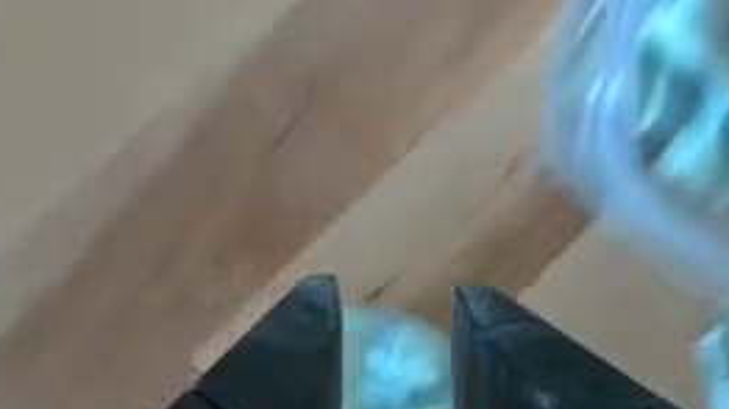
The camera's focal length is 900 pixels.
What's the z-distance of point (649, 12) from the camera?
20.6 cm or so.

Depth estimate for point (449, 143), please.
Around 21.4 cm.

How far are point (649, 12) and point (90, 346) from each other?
Roughly 14.5 cm.

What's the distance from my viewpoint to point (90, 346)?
It's roughly 19.3 cm from the lens.

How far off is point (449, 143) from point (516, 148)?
Close to 1.7 cm.

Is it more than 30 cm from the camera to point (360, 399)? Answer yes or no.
no

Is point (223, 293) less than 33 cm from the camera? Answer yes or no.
yes

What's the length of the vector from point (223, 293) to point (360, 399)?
Around 4.0 cm, point to point.

